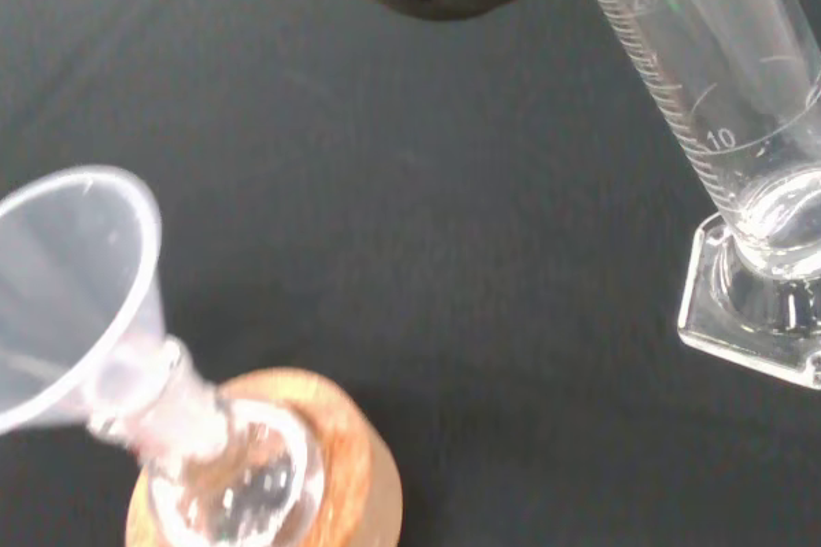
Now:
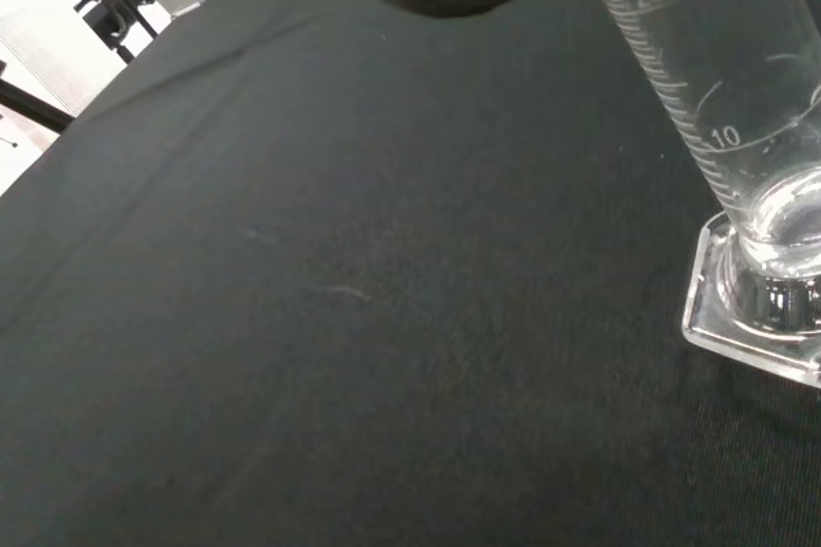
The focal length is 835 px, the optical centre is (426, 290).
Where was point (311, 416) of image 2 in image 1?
[392, 248]
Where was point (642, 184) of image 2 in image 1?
[656, 123]
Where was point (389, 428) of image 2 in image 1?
[460, 268]
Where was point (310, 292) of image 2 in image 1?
[375, 146]
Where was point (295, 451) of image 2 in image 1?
[382, 272]
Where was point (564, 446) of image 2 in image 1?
[593, 301]
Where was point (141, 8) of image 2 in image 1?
out of view
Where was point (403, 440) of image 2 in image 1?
[472, 279]
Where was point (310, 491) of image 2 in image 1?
[399, 302]
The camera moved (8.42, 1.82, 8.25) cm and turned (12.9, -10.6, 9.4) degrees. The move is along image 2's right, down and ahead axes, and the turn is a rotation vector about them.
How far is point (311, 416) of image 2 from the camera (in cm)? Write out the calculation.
Same point in image 1: (392, 248)
Lens distortion: small
Without the rotation = (392, 248) rotated by (-12.9, 10.6, -9.4) degrees = (557, 431)
Parallax in x = 557 − 311 = 246 px
Pixels from centre = 557 − 426 = 131 px
Depth = (focal length × move right − pixels from centre × move ahead) / parallax = (835 × 8.42 − 131 × 8.25) / 246 = (7030.7 − 1080.75) / 246 = 5949.95 / 246 = 24.2 cm
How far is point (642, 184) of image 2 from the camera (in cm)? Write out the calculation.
Same point in image 1: (656, 123)
Lens distortion: small
Without the rotation = (656, 123) rotated by (-12.9, 10.6, -9.4) degrees = (808, 258)
Parallax in x = 808 − 642 = 166 px
Pixels from centre = 808 − 426 = 382 px
Depth = (focal length × move right − pixels from centre × move ahead) / parallax = (835 × 8.42 − 382 × 8.25) / 166 = (7030.7 − 3151.5) / 166 = 3879.2 / 166 = 23.4 cm
